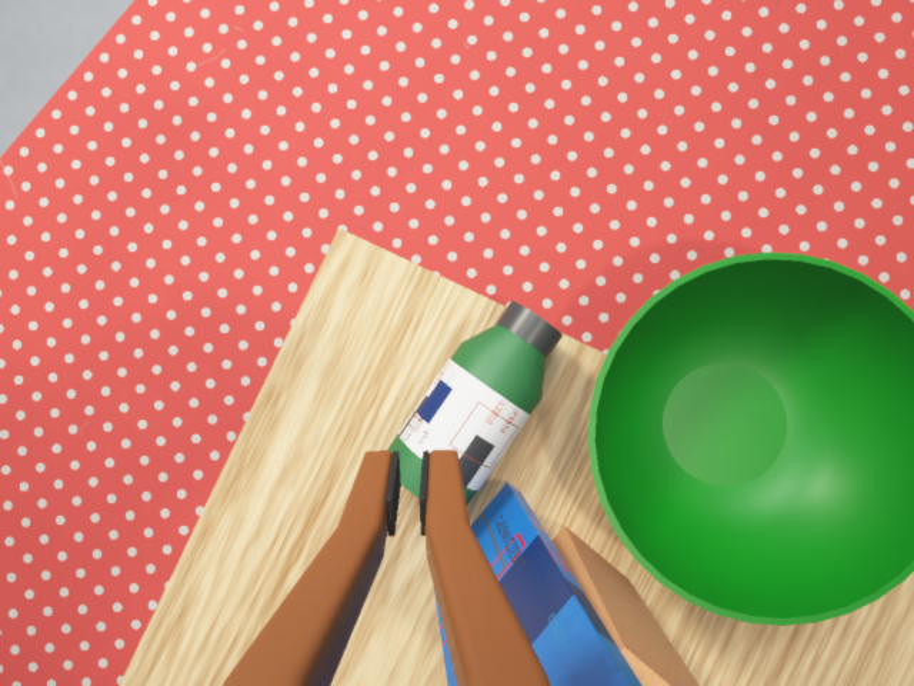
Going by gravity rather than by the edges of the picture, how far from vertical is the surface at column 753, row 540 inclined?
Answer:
42°
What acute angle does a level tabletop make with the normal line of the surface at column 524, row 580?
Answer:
11°
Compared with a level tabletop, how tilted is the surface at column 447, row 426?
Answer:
15°
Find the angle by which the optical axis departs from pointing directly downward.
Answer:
3°
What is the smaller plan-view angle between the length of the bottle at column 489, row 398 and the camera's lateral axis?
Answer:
55°
